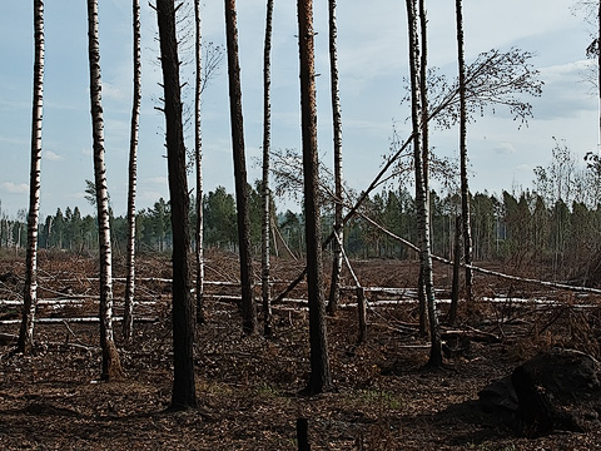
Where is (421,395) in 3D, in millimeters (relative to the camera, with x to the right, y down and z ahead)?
(1805, 2531, 10085)

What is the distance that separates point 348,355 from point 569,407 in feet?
16.8

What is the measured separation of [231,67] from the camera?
44.4 feet

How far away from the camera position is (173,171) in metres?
8.64

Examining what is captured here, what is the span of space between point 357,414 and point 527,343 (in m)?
5.67

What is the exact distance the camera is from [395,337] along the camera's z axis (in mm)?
14682

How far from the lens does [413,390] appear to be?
410 inches

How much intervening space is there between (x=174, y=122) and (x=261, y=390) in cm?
442

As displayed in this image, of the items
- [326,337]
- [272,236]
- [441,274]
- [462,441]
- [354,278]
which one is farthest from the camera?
[441,274]

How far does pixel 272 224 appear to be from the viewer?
53.6 ft

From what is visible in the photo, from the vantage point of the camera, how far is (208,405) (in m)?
9.21

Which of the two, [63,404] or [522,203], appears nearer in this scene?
[63,404]

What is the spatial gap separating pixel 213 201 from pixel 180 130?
2301 inches

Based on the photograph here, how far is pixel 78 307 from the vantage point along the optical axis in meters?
16.6

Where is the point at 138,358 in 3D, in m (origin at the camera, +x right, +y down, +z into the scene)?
(-3.05, 2.49, 12.57)

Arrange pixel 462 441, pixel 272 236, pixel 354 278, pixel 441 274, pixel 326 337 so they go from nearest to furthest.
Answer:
pixel 462 441 < pixel 326 337 < pixel 354 278 < pixel 272 236 < pixel 441 274

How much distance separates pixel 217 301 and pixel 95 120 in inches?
304

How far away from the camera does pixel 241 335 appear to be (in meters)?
14.0

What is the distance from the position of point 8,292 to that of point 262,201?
7.93m

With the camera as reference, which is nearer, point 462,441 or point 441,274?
point 462,441

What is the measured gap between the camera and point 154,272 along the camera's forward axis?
22798mm

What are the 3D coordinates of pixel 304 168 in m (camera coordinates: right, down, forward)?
(0.07, -0.88, 10.15)
